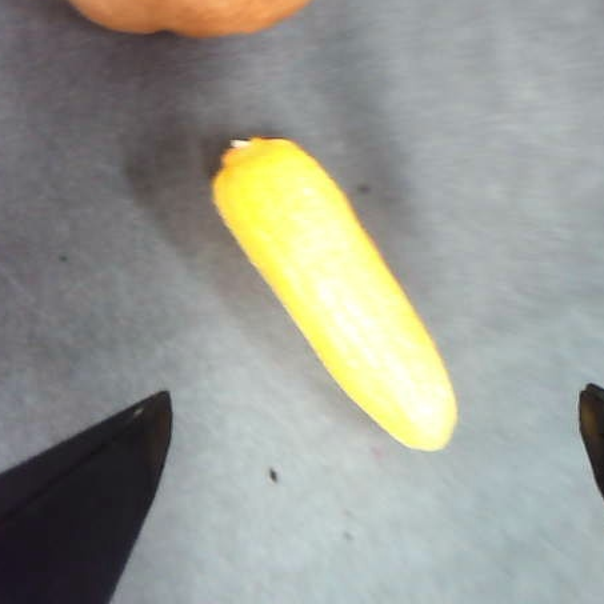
How far is the bumpy yellow vegetable from me, looking through this camera in cm?
=> Approx. 20.9 centimeters
Judging by the image, how wide do you think the bumpy yellow vegetable is in cm?
=> Approx. 3.9 centimeters
Guess the length of the bumpy yellow vegetable. Measure in cm.
=> Approx. 13.6 centimeters
